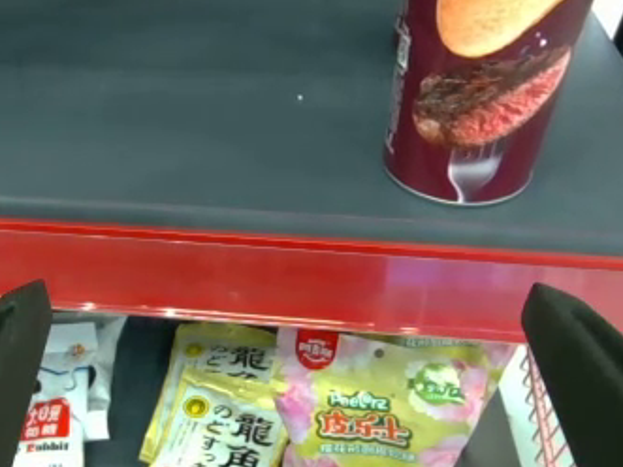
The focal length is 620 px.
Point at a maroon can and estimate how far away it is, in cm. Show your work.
Position in the image: (488, 34)
Edge pixels: (396, 80), (557, 98)
Apparent span = √((557 - 396)² + (98 - 80)²) = 162 px
Physical span ≈ 6.0 cm
Depth = focal length × physical span / apparent span = 620 × 6.0 / 162 = 23.0 cm
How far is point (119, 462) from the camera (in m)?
0.647
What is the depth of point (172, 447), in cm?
62.6
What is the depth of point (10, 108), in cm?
33.8
